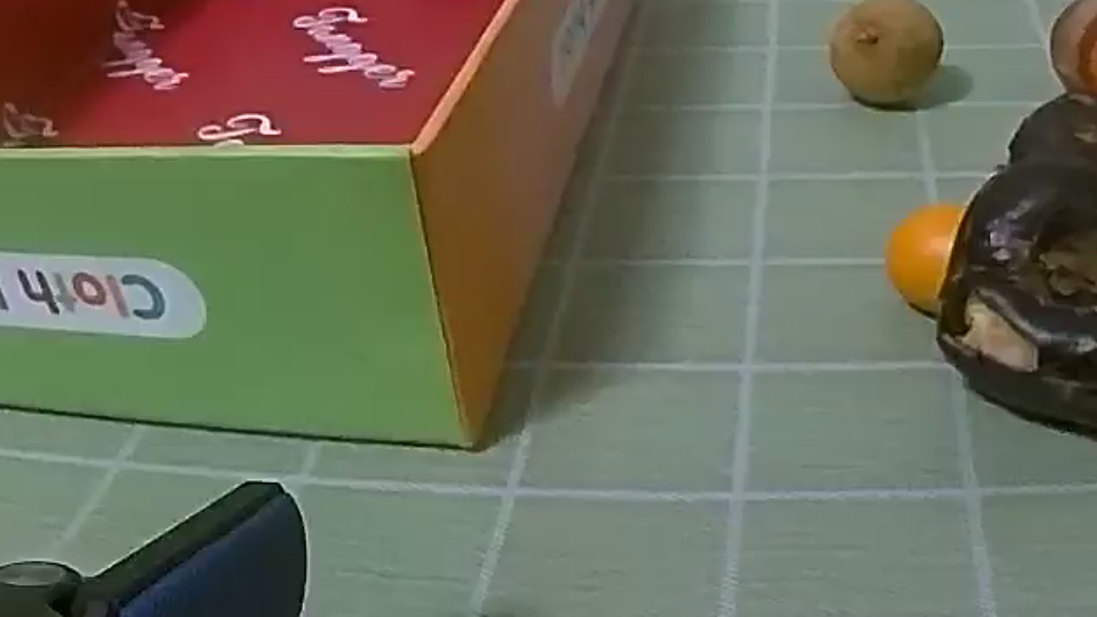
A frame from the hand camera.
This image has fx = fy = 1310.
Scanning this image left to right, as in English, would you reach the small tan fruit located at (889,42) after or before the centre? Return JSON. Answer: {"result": "after"}
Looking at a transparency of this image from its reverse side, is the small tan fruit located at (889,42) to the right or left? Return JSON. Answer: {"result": "left"}
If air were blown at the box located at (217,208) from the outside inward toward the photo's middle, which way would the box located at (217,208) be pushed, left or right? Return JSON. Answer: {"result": "right"}
